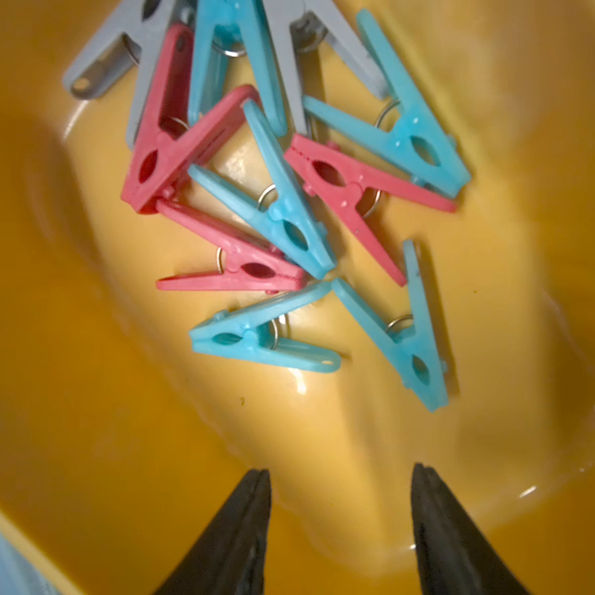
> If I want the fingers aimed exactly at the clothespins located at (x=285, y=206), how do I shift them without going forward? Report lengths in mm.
Left by 19 mm, up by 64 mm.
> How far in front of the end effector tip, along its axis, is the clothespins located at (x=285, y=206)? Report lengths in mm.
Around 46 mm.
